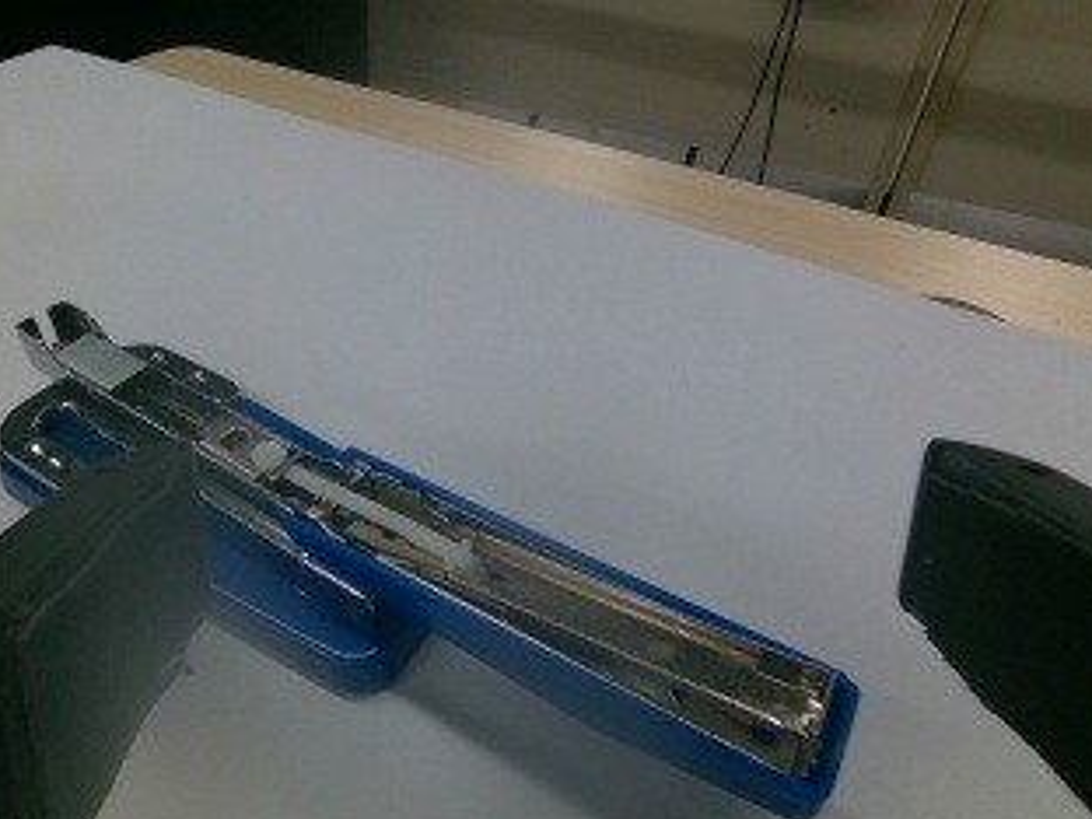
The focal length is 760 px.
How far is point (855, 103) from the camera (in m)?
1.207
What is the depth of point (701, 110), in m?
1.306
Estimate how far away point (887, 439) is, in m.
0.223
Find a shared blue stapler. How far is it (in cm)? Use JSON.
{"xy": [362, 561], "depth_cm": 15.6}
